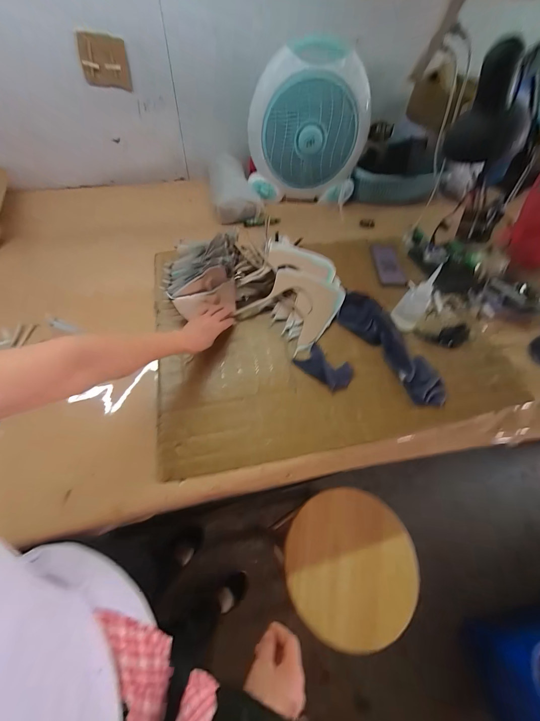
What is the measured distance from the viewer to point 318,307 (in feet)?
2.34

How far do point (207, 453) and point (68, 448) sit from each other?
0.842ft

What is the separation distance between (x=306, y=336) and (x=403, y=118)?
0.82 meters

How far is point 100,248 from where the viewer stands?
972mm

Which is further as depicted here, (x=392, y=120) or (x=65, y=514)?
(x=392, y=120)

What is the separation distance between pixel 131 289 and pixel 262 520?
3.419 ft

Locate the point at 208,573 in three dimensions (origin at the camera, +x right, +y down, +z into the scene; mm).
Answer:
(-231, 795, 1050)

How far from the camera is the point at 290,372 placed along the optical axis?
63.3cm

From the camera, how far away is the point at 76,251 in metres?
0.95

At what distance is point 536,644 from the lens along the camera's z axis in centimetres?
81.4

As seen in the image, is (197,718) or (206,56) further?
(206,56)

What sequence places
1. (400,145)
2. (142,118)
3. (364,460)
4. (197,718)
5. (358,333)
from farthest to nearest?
(400,145)
(142,118)
(358,333)
(364,460)
(197,718)

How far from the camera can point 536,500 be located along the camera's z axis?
124.4cm

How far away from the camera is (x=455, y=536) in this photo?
3.454 ft

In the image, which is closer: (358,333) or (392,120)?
(358,333)

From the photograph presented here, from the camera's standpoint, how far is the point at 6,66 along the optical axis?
74.2cm

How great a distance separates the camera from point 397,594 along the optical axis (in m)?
0.60

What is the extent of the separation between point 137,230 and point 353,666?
1.70 metres

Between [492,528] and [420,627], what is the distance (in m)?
0.43

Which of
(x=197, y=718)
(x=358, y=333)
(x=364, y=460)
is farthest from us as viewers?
(x=358, y=333)

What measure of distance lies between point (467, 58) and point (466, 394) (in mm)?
760

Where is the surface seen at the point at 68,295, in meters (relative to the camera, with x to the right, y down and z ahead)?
(-0.657, -0.213, 0.917)

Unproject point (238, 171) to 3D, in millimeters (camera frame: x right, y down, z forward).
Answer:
(-109, -643, 955)
